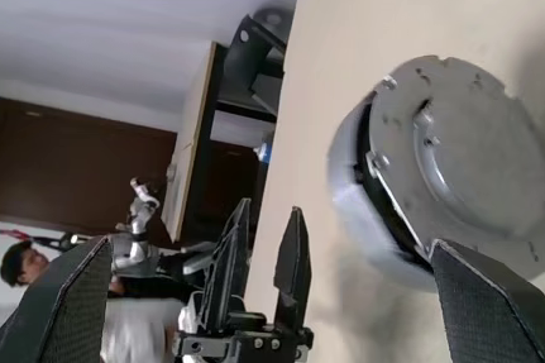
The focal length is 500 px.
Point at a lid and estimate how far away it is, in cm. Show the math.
Location: (473, 167)
Edges: (401, 66), (533, 275)
Apparent size = √((533 − 401)² + (275 − 66)²) = 247 px
Actual size ≈ 8.7 cm
Depth = focal length × actual size ÷ apparent size = 500 × 8.7 ÷ 247 = 17.6 cm
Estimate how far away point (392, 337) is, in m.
0.298
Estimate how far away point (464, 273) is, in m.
0.089
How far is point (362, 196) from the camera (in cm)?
16.6
